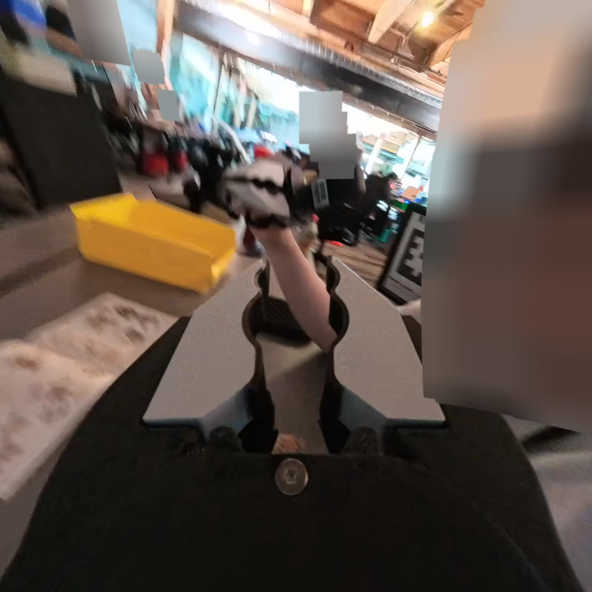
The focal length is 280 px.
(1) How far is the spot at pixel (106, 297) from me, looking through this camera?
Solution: approximately 51.0 cm
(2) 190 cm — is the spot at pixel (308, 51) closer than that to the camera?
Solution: no
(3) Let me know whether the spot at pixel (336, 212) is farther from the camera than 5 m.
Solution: no
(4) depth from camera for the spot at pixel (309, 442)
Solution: approximately 38.5 cm
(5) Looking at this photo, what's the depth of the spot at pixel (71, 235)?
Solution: approximately 65.9 cm
